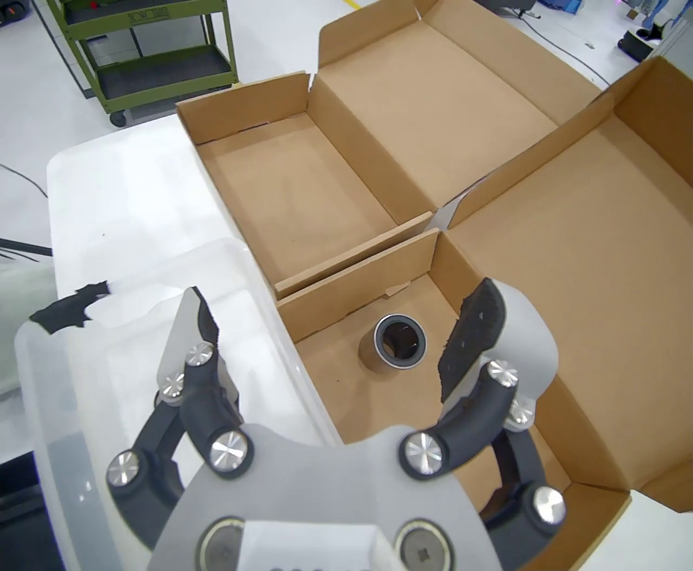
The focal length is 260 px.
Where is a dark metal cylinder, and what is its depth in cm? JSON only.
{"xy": [379, 357], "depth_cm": 23.2}
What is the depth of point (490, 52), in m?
0.344
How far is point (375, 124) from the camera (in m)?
0.351
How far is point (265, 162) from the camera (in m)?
0.394
